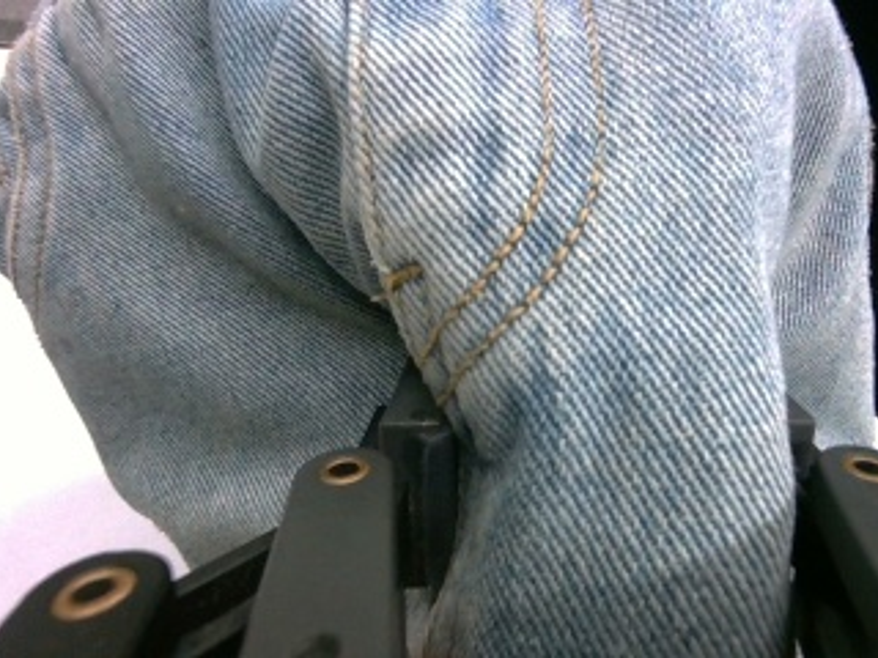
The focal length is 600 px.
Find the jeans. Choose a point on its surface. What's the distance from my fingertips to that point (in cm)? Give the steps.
Where the fingertips would meet: pixel (575, 363), depth: about 11.2 cm
Jeans: pixel (528, 196), depth: about 7.4 cm
Forward = object depth - fingertip depth = 7.4 - 11.2 = -3.8 cm
Right of the fingertips: about -1.0 cm
Down from the fingertips: about -2.3 cm
Total distance = sqrt(forward^2 + right^2 + down^2) = sqrt((-3.8)^2 + (-1.0)^2 + (-2.3)^2) = 4.6 cm
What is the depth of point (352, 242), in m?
0.089
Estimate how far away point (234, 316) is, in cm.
10.3
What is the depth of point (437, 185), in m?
0.076
